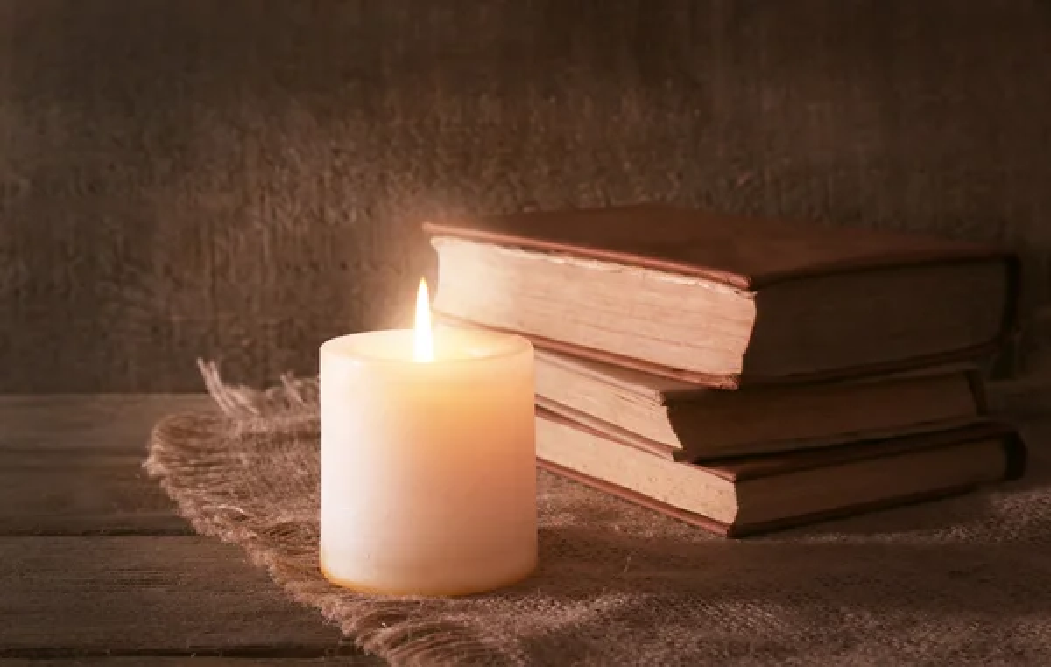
the candle at (426, 461) width estimate: 7.3 cm
the candle at (426, 461) camera distance: 81.4 cm
straight-line distance the candle flame at (423, 326) to the stack of books at (745, 358): 12.4 cm
the candle flame observed depth: 84.1 cm
length of the stack of books: 23.2 cm
the candle at (426, 461) real-world length: 10.8 cm
object length the candle flame: 2.9 cm
